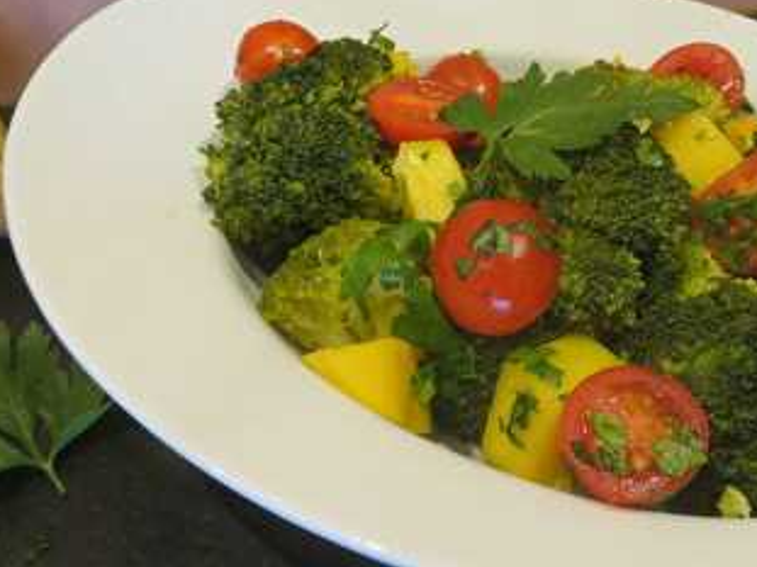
the flat-leaf parsley sprig located at (561,115) camera depth: 34.5 cm
camera-to-halved cherry tomato located at (634,436) distance: 30.0 cm
Euclidean the flat-leaf parsley sprig located at (561,115)–the halved cherry tomato located at (634,436): 7.6 cm
the diced mango piece located at (539,405) observed depth: 31.4 cm
estimated depth of the surface at (20,417): 32.8 cm
depth at the surface at (261,217): 34.0 cm
